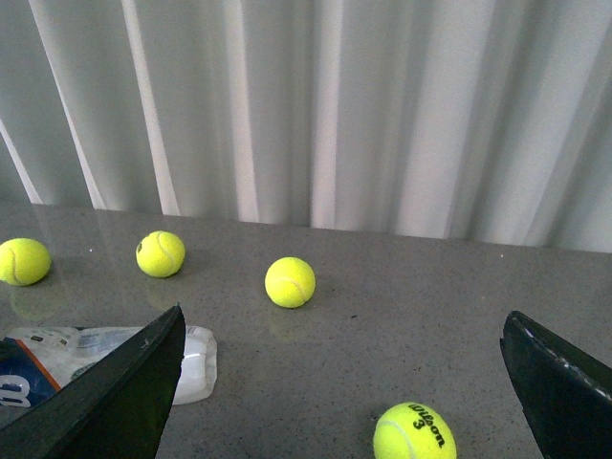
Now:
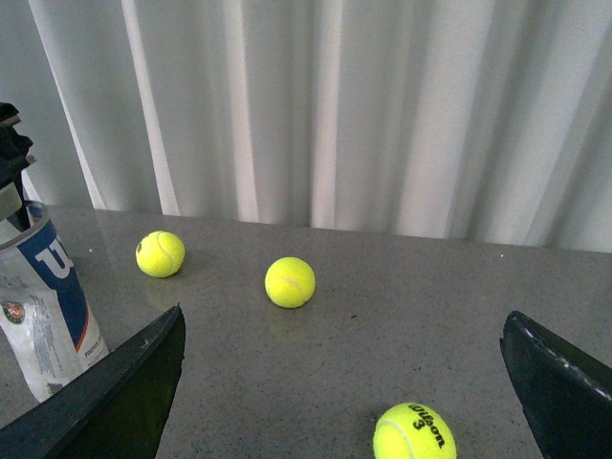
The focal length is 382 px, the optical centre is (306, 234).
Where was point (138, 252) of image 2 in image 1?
[138, 252]
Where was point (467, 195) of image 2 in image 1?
[466, 195]
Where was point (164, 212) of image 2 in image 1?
[164, 212]
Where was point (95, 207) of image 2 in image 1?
[95, 206]
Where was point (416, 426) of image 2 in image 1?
[416, 425]
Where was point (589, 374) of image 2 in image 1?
on the gripper
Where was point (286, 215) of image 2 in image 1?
[286, 215]
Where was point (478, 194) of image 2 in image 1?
[478, 194]
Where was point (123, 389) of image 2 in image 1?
on the gripper
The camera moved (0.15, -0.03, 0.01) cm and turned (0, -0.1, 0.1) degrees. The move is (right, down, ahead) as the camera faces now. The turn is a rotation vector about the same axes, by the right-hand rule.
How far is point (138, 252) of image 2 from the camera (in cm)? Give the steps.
Match in image 1: (138, 252)
Lens distortion: small
Without the rotation = (138, 252) rotated by (0, 0.1, -0.1) degrees = (139, 252)
Parallax in x = 139 - 138 = 1 px, too small to triangulate
Estimated depth ≈ 54.7 cm
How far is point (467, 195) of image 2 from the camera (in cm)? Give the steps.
Match in image 1: (466, 195)
Lens distortion: small
Without the rotation = (466, 195) rotated by (0, 0.1, -0.1) degrees = (467, 195)
Parallax in x = 467 - 467 = 0 px, too small to triangulate
Estimated depth ≈ 65.0 cm
